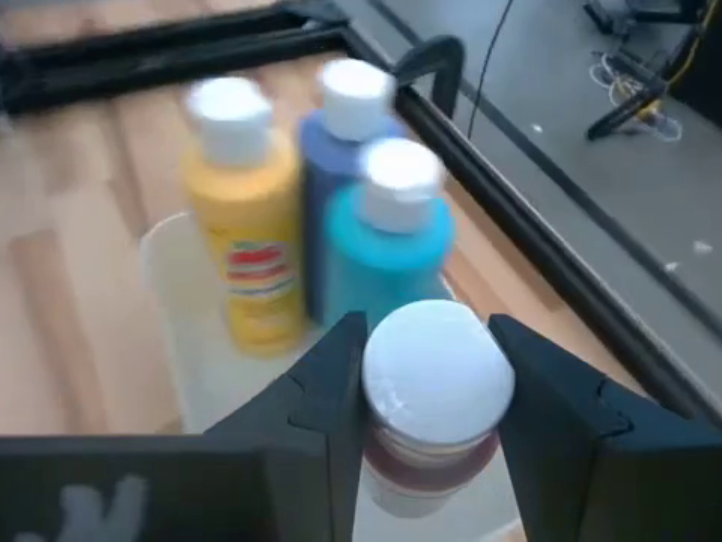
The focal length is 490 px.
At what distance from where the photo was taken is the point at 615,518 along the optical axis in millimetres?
55

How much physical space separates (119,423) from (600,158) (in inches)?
75.81

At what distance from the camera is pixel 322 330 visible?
1.003 feet

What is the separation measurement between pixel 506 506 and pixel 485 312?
0.408 ft

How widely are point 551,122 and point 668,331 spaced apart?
96.3 cm

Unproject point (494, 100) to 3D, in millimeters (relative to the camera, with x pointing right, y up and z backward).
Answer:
(553, 706, -1984)

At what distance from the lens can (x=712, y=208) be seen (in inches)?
66.28

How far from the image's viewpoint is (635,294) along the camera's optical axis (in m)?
1.44

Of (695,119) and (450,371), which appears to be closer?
(450,371)

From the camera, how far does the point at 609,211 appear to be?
64.71 inches

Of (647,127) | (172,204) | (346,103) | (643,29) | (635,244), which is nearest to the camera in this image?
(346,103)

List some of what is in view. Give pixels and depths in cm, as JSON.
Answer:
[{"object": "yellow bottle", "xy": [248, 226], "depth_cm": 20.8}, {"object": "white cap", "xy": [433, 362], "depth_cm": 8.7}]

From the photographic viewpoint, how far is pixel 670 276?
1.49 metres

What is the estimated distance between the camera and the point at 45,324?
308 mm

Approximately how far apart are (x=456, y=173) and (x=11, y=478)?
1.301ft

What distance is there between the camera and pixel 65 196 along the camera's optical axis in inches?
14.61

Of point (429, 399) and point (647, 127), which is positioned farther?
point (647, 127)

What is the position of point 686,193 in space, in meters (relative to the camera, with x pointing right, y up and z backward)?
(1.206, 0.287, -1.719)
